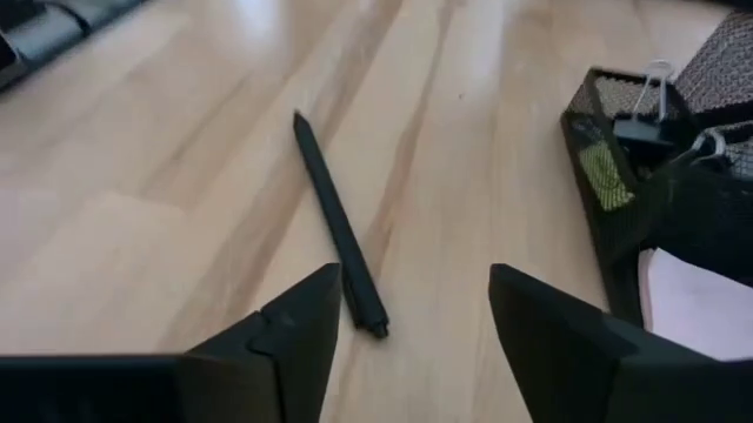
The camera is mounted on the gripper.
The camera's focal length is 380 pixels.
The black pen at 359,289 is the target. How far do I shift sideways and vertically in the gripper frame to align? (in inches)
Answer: left by 0.7 in; down by 1.2 in
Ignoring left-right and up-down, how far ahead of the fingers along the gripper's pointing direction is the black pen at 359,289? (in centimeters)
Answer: 4.3 cm
